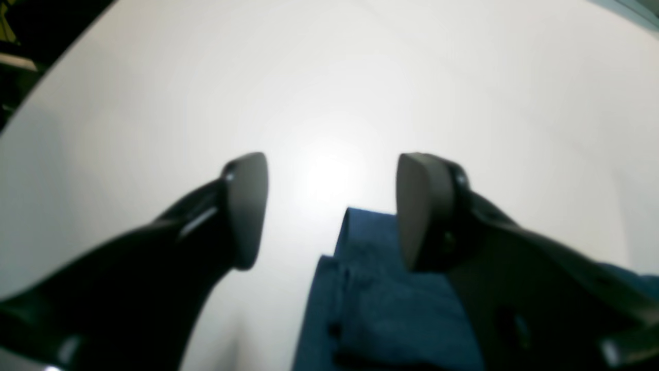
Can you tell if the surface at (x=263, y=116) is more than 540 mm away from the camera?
nope
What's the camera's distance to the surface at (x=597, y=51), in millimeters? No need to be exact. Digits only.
353
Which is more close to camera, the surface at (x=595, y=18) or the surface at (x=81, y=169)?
surface at (x=81, y=169)
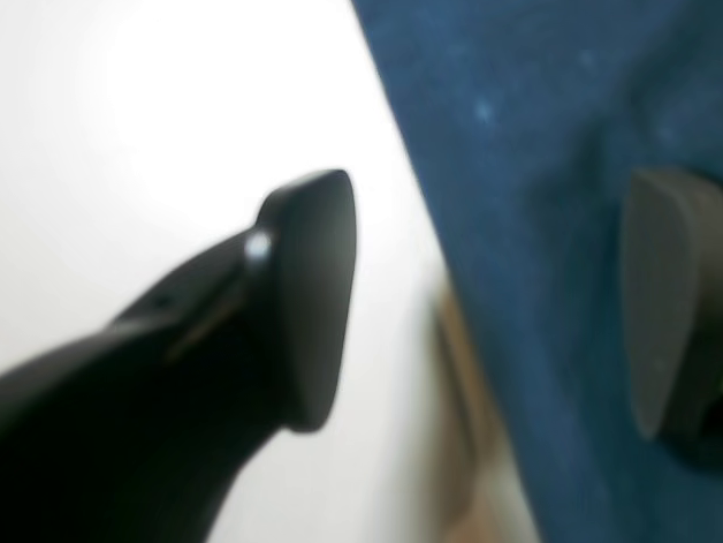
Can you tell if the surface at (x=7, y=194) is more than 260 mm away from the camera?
nope
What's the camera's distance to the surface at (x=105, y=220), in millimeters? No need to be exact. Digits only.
166
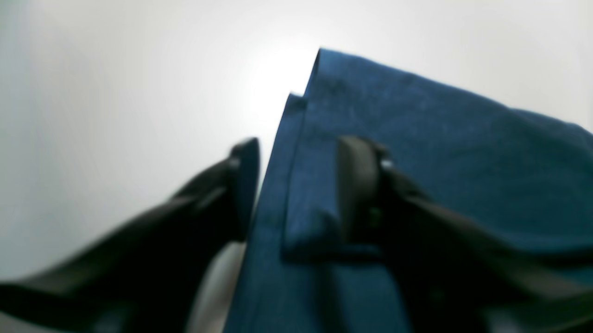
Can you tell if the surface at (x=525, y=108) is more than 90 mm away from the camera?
yep
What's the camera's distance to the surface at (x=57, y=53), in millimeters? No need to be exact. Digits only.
199
